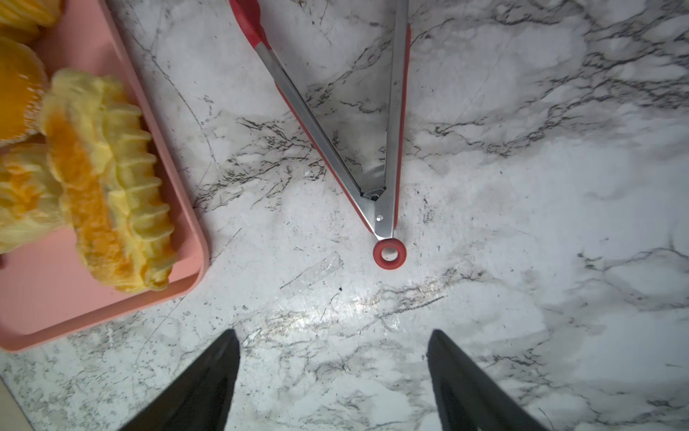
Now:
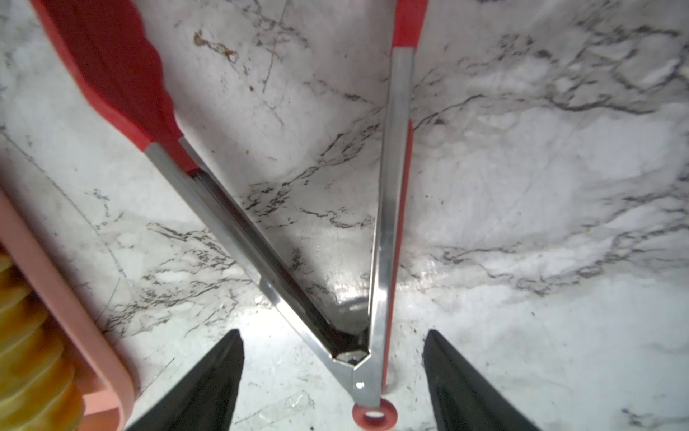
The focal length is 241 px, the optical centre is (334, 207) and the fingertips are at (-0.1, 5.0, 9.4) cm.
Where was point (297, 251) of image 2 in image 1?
[336, 132]
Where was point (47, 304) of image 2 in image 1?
[168, 172]
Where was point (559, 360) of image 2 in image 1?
[524, 211]
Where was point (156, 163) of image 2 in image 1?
[261, 56]
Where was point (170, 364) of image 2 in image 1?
[237, 234]
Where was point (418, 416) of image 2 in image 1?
[423, 270]
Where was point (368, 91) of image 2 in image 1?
[383, 20]
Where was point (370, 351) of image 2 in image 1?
[386, 186]
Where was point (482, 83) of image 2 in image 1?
[453, 11]
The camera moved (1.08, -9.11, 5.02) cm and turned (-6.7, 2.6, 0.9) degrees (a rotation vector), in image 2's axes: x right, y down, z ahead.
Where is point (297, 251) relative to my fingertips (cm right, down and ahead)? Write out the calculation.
Match in image 1: (336, 132)
Lens distortion: small
With the camera's turn undone = (336, 132) rotated by (6.7, -2.6, -0.9) degrees = (323, 100)
Shift in y = 100 - 251 = -151 px
Pixels from centre = 100 - 207 = -107 px
Depth = (focal length · move down - pixels from centre · move ahead) / shift = (241 · (-9.11) - (-107) · 5.02) / (-151) = (-2195.51 - (-537.14)) / (-151) = -1658.37 / (-151) = 11.0 cm
Right of the camera = (x - centre x) · depth / focal length = (297 - 334) · 11.0 / 241 = -1.7 cm
Down from the camera = (y - centre y) · depth / focal length = (251 - 207) · 11.0 / 241 = 2.0 cm
From the fingertips = (right, down, depth) - fingertips = (-1.7, 2.0, 11.0) - (-0.1, 5.0, 9.4) = (-1.6, -3.0, 1.6) cm
Between the fingers? no
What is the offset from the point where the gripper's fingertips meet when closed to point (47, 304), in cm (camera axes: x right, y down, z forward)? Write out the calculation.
Match in image 1: (168, 172)
Lens distortion: small
With the camera's turn undone = (168, 172) rotated by (6.7, -2.6, -0.9) degrees = (146, 144)
Shift in y = 144 - 304 = -160 px
Pixels from centre = 144 - 207 = -63 px
Depth = (focal length · move down - pixels from centre · move ahead) / shift = (241 · (-9.11) - (-63) · 5.02) / (-160) = (-2195.51 - (-316.26)) / (-160) = -1879.25 / (-160) = 11.7 cm
Right of the camera ≈ -13.9 cm
Down from the camera ≈ 4.5 cm
From the fingertips = (right, down, depth) - fingertips = (-13.9, 4.5, 11.7) - (-0.1, 5.0, 9.4) = (-13.8, -0.5, 2.3) cm
Between the fingers? no
